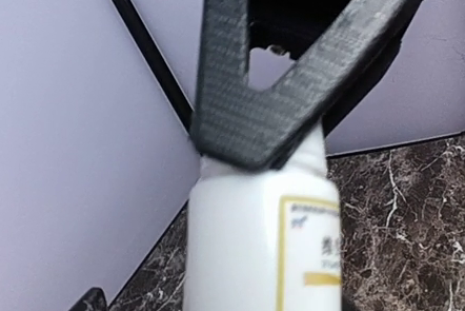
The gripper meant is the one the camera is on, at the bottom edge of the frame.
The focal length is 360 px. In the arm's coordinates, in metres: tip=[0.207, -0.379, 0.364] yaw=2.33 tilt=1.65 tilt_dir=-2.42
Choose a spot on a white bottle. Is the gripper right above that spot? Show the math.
White bottle: at (262, 279)
Where the gripper would land: below the picture
Error right in the picture ≈ 0.024 m
Error up in the picture ≈ -0.026 m, ignoring height (the point only appears above the landing spot because of the viewpoint)
Picture right, in the arm's axes = (cos(yaw), sin(yaw)) = (cos(2.33), sin(2.33)) = (-0.688, 0.725)
Picture up, in the arm's axes = (-sin(yaw), cos(yaw)) = (-0.725, -0.688)
Move = error right * picture right + error up * picture up = 0.024 * (-0.688, 0.725) + (-0.026) * (-0.725, -0.688) = (0.002, 0.035) m
Target = tip + move = (0.207, -0.379) + (0.002, 0.035) = (0.209, -0.344) m
Distance to move = sqrt(0.002^2 + 0.035^2) = 0.035 m
Lined up (within 0.02 m)? 0.035 >= 0.02, so no
